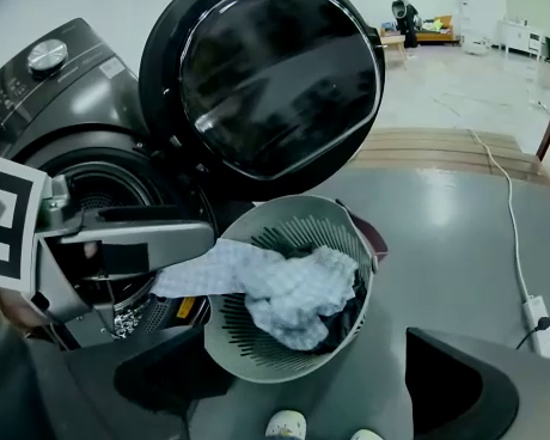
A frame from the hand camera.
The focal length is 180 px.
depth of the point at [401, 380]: 9.8 inches.
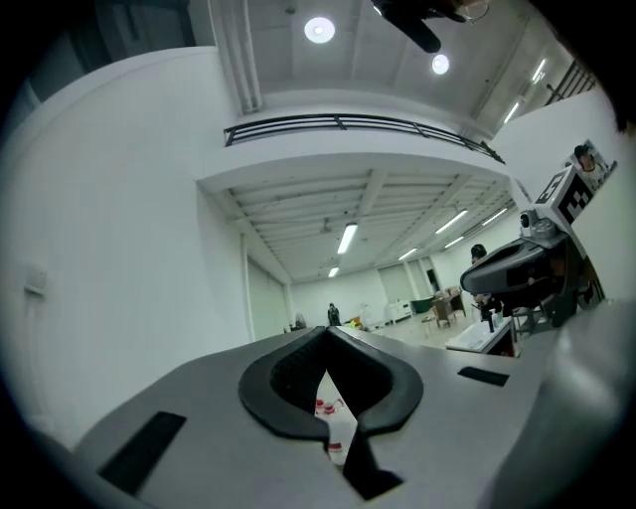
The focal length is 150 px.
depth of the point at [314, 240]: 133.0 inches.
